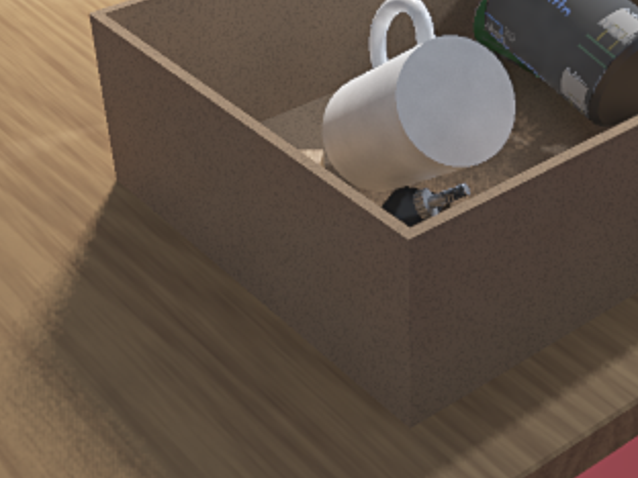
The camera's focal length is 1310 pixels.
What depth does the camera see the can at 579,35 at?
80.0 cm
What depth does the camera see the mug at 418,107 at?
69.5 cm
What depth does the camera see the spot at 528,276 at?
67.2 cm
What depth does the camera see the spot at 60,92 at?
96.3 cm
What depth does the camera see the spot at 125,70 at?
78.6 cm
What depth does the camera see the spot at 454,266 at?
62.9 cm
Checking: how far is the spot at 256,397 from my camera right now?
69.5 cm
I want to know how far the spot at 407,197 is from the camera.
79.7 cm
